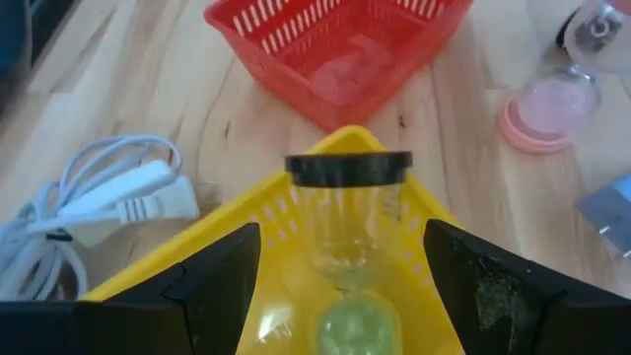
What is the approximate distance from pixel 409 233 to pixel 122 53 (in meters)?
0.270

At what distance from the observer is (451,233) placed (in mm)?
92

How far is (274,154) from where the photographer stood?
20.7cm

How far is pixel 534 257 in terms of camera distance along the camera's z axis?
166mm

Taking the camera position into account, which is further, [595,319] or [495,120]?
[495,120]

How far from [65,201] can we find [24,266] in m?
0.036

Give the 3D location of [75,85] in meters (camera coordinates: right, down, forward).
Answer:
(-0.193, -0.076, 0.251)

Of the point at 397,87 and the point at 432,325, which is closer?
the point at 432,325

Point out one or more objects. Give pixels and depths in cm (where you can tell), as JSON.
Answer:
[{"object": "pink hourglass", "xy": [552, 94], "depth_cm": 17.6}, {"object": "red basket", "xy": [335, 49], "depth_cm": 24.3}, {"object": "white power cable", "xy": [89, 201]}]

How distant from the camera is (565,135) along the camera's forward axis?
0.186 m

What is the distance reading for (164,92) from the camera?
240mm

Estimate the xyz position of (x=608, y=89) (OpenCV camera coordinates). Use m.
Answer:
(0.194, -0.061, 0.210)

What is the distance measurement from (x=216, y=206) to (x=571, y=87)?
0.215m

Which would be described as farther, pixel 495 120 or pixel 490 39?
pixel 490 39

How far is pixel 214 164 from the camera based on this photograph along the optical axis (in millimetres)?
207

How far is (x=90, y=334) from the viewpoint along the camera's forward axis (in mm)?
36

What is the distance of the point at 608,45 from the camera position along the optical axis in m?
0.206

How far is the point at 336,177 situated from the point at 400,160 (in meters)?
0.021
